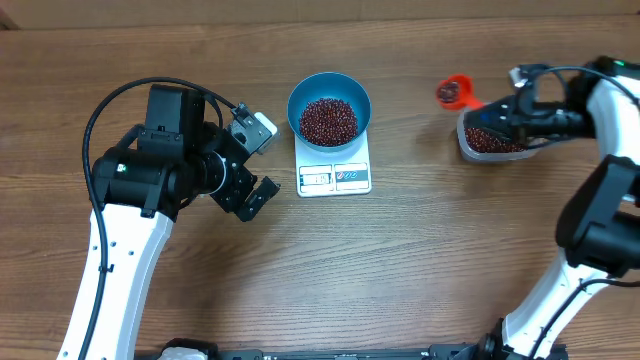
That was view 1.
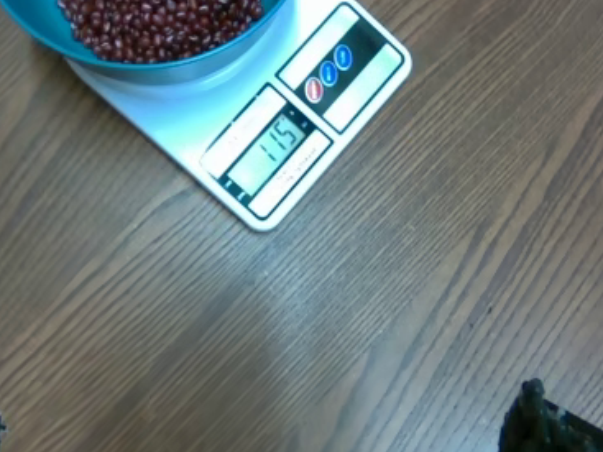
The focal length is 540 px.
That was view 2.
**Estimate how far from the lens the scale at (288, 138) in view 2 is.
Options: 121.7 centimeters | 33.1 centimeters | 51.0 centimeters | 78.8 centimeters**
33.1 centimeters

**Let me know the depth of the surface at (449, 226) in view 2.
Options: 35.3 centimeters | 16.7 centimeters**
35.3 centimeters

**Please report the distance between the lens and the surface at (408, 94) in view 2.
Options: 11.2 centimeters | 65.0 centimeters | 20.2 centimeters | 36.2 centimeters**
36.2 centimeters

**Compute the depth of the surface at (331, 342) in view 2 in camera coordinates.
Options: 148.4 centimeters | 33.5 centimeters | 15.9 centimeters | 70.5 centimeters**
33.5 centimeters

